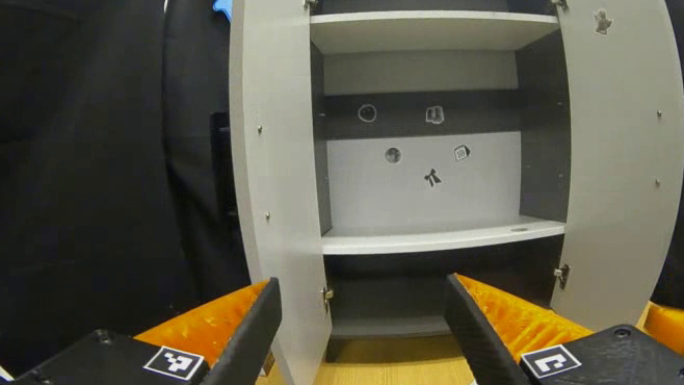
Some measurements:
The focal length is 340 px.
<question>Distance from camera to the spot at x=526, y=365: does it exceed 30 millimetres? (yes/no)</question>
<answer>Yes</answer>
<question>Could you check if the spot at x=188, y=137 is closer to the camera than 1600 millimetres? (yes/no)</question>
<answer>Yes</answer>
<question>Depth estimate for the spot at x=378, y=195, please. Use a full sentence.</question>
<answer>The spot at x=378, y=195 sits 728 millimetres from the camera.</answer>
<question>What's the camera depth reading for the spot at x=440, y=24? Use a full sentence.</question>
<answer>The spot at x=440, y=24 lies at roughly 457 millimetres from the camera.</answer>
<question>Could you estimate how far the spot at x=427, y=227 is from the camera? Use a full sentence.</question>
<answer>Relative to the camera, the spot at x=427, y=227 sits at a depth of 720 millimetres.</answer>
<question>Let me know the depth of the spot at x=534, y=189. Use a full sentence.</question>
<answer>The camera sees the spot at x=534, y=189 at a depth of 627 millimetres.</answer>
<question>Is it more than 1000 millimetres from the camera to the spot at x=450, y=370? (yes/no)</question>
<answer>No</answer>
